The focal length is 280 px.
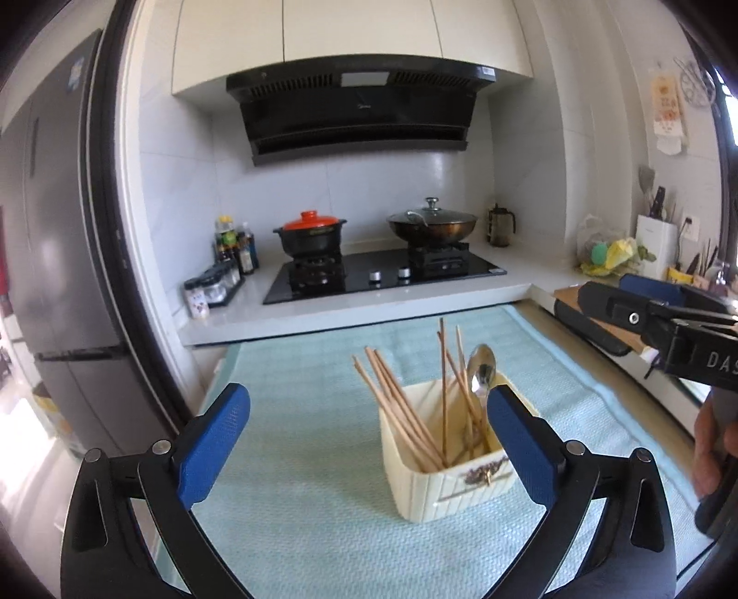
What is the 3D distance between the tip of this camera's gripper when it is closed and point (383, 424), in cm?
18.9

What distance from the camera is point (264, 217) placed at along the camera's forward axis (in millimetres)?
1130

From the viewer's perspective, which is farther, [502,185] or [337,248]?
[502,185]

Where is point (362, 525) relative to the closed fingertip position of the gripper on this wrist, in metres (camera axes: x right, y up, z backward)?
(-0.005, -0.234, -0.141)

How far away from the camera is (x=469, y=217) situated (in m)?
0.890

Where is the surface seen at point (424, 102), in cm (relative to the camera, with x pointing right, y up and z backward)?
(21.8, 76.4, -86.1)

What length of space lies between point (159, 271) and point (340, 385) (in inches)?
21.96

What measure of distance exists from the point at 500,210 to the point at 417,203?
378 millimetres

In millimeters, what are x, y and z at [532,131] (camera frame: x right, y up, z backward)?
(637, 668, -805)

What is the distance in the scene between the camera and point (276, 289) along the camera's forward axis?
0.870 metres

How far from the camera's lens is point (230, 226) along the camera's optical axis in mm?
1049

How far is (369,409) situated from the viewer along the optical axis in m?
0.465

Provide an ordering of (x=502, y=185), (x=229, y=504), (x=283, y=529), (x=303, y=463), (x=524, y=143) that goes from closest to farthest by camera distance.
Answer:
(x=283, y=529), (x=229, y=504), (x=303, y=463), (x=524, y=143), (x=502, y=185)

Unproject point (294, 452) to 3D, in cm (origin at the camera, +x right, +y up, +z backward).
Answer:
(-11.1, -22.6, -38.6)

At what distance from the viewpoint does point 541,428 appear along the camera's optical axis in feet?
0.241

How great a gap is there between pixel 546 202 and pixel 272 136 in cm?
105.1

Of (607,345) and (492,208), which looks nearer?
(607,345)

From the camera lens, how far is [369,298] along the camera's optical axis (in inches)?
29.69

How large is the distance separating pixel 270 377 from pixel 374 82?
0.974 metres

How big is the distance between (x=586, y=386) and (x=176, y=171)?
1212 mm

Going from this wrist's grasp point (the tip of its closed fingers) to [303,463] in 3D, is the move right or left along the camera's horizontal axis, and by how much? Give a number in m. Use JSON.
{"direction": "left", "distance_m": 0.092}

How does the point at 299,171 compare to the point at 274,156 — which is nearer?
the point at 274,156

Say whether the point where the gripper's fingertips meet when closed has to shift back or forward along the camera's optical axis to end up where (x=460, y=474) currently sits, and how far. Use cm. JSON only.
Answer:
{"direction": "forward", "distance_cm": 9.1}

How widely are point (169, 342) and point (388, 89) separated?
1.081m

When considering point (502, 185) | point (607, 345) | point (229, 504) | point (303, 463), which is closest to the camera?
point (229, 504)

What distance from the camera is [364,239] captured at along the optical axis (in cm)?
123.3

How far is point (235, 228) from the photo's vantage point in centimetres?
111.5
